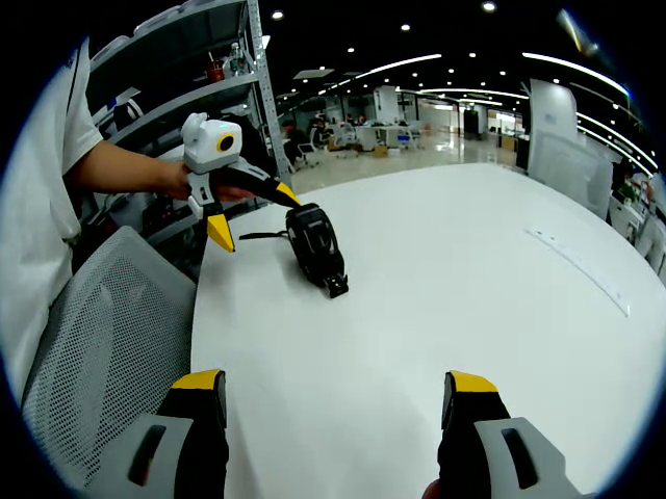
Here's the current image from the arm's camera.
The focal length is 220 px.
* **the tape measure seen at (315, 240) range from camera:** 255mm
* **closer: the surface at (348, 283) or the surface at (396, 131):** the surface at (348, 283)
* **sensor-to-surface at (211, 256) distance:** 390mm
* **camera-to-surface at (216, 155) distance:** 238mm
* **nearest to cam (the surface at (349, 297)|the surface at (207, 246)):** the surface at (349, 297)
